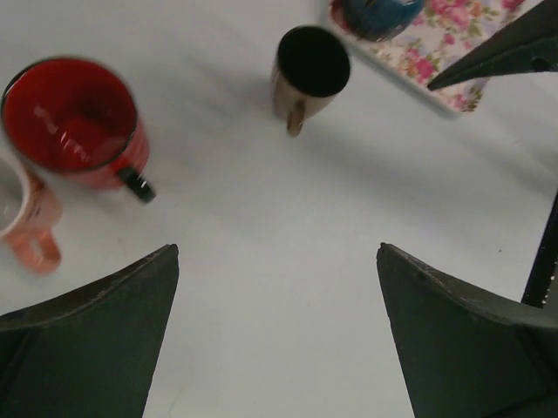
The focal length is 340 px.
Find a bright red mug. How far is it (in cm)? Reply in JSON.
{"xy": [71, 117], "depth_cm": 30.8}
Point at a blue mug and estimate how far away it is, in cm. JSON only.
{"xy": [375, 21], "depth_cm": 36.8}
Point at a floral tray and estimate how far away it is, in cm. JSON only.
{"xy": [450, 26], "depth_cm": 42.8}
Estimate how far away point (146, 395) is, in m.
0.115
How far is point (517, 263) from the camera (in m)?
0.410
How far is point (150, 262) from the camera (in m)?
0.119
